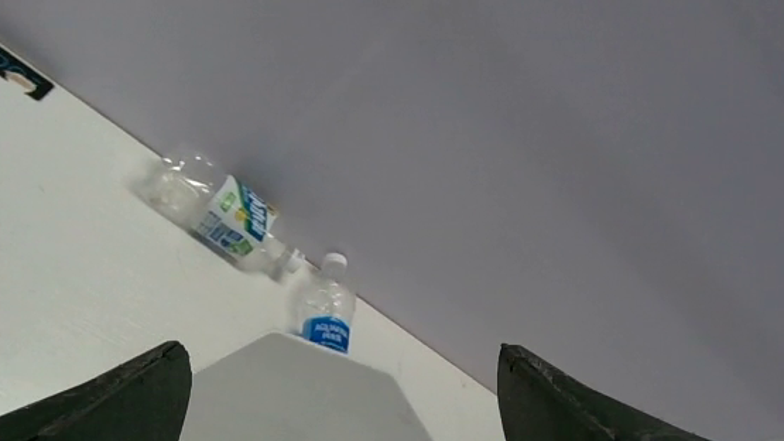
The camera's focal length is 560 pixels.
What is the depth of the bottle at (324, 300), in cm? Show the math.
Physical size ≈ 7.0 cm
Endpoints: (300, 296), (354, 305)
Size in pixels = √((354 - 300)² + (305 - 296)²) = 55 px
Distance = focal length × physical size / size in pixels = 560 × 7.0 / 55 = 71.3 cm
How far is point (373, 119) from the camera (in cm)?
56.3
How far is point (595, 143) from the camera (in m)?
0.54
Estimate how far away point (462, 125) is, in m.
0.55
